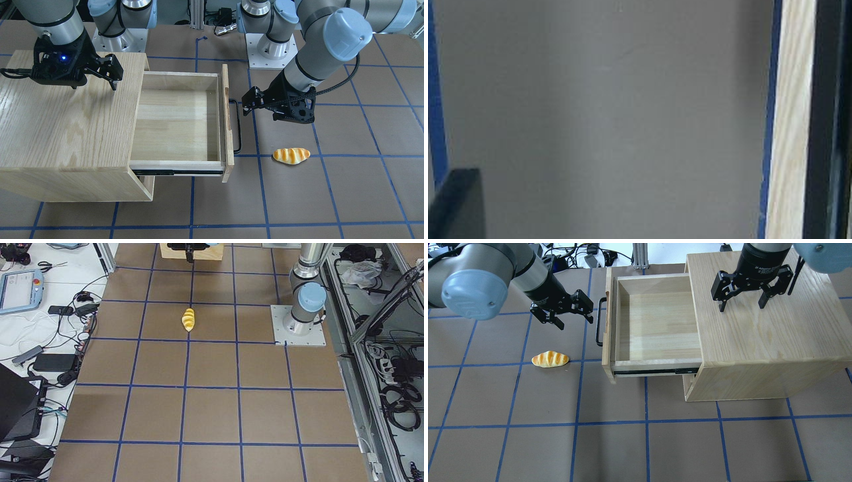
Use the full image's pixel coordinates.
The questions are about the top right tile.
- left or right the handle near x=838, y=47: Right.
